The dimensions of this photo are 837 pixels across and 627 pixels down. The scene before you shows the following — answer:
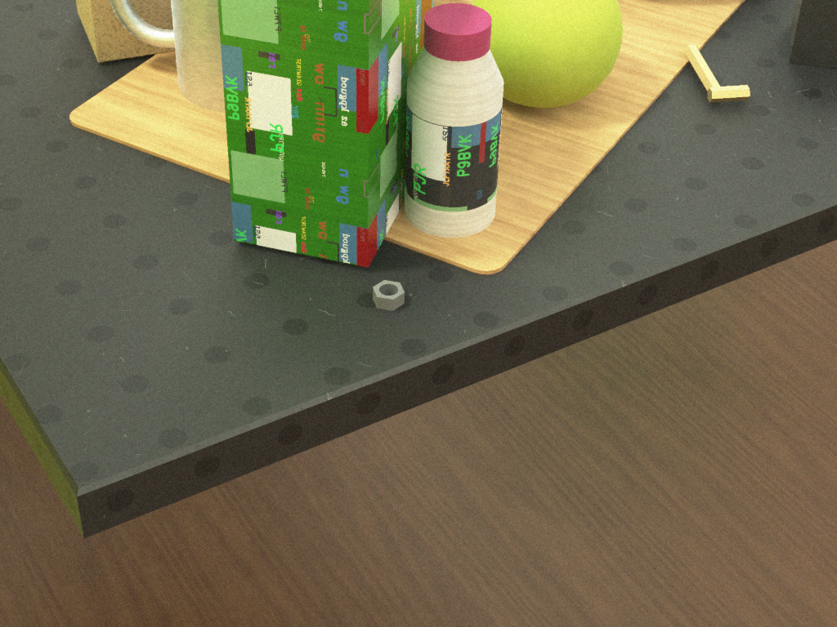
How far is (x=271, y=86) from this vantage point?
0.651 metres

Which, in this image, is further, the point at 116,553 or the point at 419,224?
the point at 116,553

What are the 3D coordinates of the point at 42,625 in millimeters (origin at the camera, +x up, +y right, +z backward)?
(-315, -379, -1516)

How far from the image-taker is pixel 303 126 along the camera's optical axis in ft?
2.162

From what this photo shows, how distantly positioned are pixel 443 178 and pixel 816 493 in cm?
111.1

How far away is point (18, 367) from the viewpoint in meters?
0.641

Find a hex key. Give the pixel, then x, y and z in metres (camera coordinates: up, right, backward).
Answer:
[712,82], at (0.126, 0.160, -0.823)

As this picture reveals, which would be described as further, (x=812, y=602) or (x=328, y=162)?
(x=812, y=602)

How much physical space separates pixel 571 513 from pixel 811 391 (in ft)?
1.215

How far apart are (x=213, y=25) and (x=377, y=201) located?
0.151 m

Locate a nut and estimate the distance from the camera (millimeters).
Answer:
(388, 295), 685 millimeters

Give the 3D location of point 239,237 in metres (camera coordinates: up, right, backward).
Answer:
(0.036, -0.084, -0.709)

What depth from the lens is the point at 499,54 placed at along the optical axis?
77.2 centimetres

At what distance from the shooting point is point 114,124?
78.9 centimetres

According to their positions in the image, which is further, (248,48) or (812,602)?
(812,602)

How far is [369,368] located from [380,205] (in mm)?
89

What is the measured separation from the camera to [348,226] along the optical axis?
2.249 feet

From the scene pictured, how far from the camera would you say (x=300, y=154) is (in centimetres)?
66.9

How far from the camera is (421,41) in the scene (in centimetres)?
70.8
